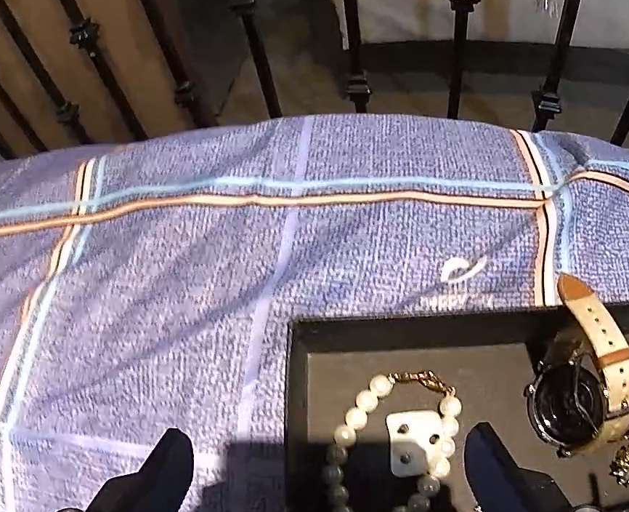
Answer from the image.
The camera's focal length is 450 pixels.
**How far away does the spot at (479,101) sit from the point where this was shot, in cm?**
100.9 centimetres

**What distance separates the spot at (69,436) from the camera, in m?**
0.202 metres

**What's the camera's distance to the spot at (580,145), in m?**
0.261 metres

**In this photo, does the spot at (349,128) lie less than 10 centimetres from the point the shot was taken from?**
no

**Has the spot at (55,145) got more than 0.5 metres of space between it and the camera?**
yes

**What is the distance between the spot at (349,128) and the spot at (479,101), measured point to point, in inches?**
33.9 inches

